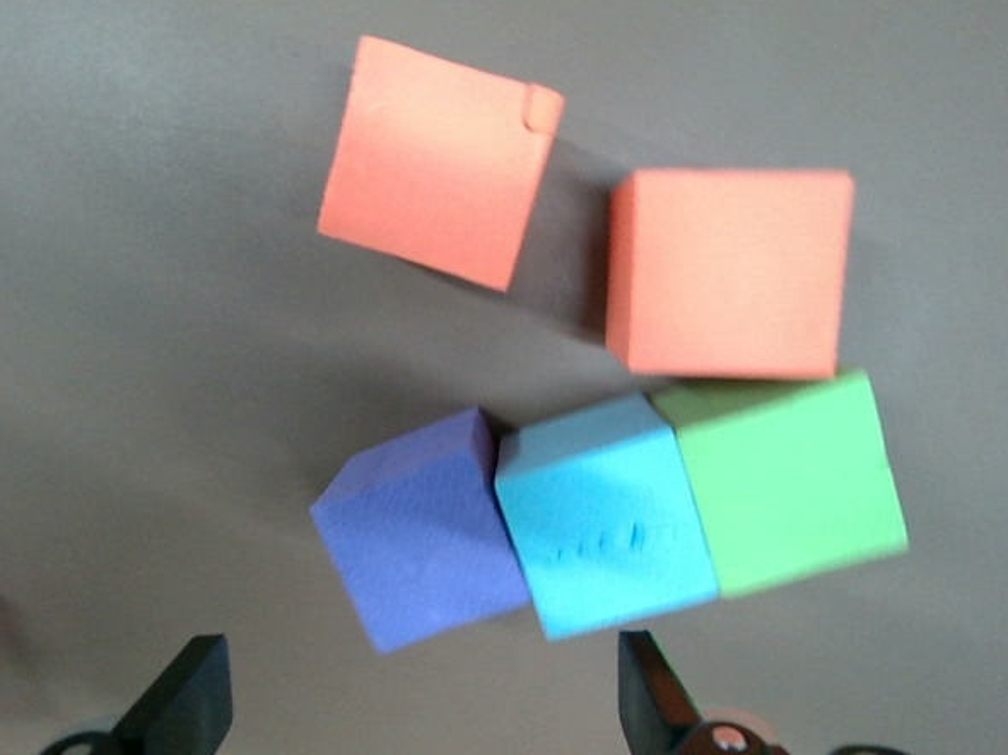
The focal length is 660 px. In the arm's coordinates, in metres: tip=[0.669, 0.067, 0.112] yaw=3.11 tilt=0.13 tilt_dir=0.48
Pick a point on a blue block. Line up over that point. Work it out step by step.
Blue block: at (591, 484)
Spot straight below the gripper: (454, 549)
Gap right in the image ≈ 0.044 m
Gap up in the image ≈ 0.024 m
Image right, in the arm's axes = (cos(yaw), sin(yaw)) = (cos(3.11), sin(3.11)) = (-1.000, 0.032)
Image up, in the arm's axes = (-sin(yaw), cos(yaw)) = (-0.032, -1.000)
Move = gap right × image right + gap up × image up = 0.044 × (-1.000, 0.032) + 0.024 × (-0.032, -1.000) = (-0.045, -0.023) m
New position = tip + move = (0.669, 0.067) + (-0.045, -0.023) = (0.624, 0.044) m
Length of the move = √((-0.045)² + (-0.023)²) = 0.051 m
Lined up already (within 0.02 m)? 0.051 ≥ 0.02, so no
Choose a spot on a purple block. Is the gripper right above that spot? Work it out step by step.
Purple block: at (409, 523)
Spot straight below the gripper: (454, 549)
Gap right in the image ≈ -0.015 m
Gap up in the image ≈ 0.009 m
Image right, in the arm's axes = (cos(yaw), sin(yaw)) = (cos(3.11), sin(3.11)) = (-1.000, 0.032)
Image up, in the arm's axes = (-sin(yaw), cos(yaw)) = (-0.032, -1.000)
Move = gap right × image right + gap up × image up = -0.015 × (-1.000, 0.032) + 0.009 × (-0.032, -1.000) = (0.015, -0.009) m
New position = tip + move = (0.669, 0.067) + (0.015, -0.009) = (0.684, 0.058) m
Length of the move = √(0.015² + (-0.009)²) = 0.017 m
Lined up (within 0.02 m)? 0.017 < 0.02, so yes
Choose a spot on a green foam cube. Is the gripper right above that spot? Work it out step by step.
Green foam cube: at (785, 458)
Spot straight below the gripper: (454, 549)
Gap right in the image ≈ 0.102 m
Gap up in the image ≈ 0.033 m
Image right, in the arm's axes = (cos(yaw), sin(yaw)) = (cos(3.11), sin(3.11)) = (-1.000, 0.032)
Image up, in the arm's axes = (-sin(yaw), cos(yaw)) = (-0.032, -1.000)
Move = gap right × image right + gap up × image up = 0.102 × (-1.000, 0.032) + 0.033 × (-0.032, -1.000) = (-0.103, -0.030) m
New position = tip + move = (0.669, 0.067) + (-0.103, -0.030) = (0.566, 0.037) m
Length of the move = √((-0.103)² + (-0.030)²) = 0.107 m
Lined up (within 0.02 m)? 0.107 ≥ 0.02, so no
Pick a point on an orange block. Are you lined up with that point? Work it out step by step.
Orange block: at (443, 147)
Spot straight below the gripper: (454, 549)
Gap right in the image ≈ -0.001 m
Gap up in the image ≈ 0.127 m
Image right, in the arm's axes = (cos(yaw), sin(yaw)) = (cos(3.11), sin(3.11)) = (-1.000, 0.032)
Image up, in the arm's axes = (-sin(yaw), cos(yaw)) = (-0.032, -1.000)
Move = gap right × image right + gap up × image up = -0.001 × (-1.000, 0.032) + 0.127 × (-0.032, -1.000) = (-0.003, -0.127) m
New position = tip + move = (0.669, 0.067) + (-0.003, -0.127) = (0.666, -0.060) m
Length of the move = √((-0.003)² + (-0.127)²) = 0.127 m
Lined up (within 0.02 m)? 0.127 ≥ 0.02, so no
